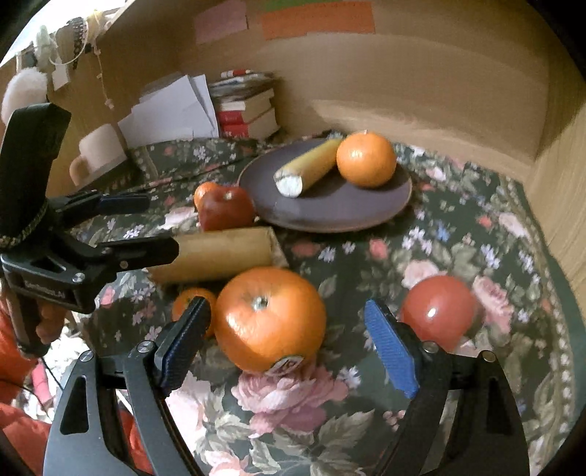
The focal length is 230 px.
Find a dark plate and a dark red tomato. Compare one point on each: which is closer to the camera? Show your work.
Dark plate: pixel (330, 212), depth ≈ 21.3 cm
Dark red tomato: pixel (225, 212), depth ≈ 17.1 cm
Comparison: 17.1 < 21.3
Closer to the camera: dark red tomato
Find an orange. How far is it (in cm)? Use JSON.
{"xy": [366, 159], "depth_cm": 20.2}
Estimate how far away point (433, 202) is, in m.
0.212
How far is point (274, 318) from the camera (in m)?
0.101
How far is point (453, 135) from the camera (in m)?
0.268
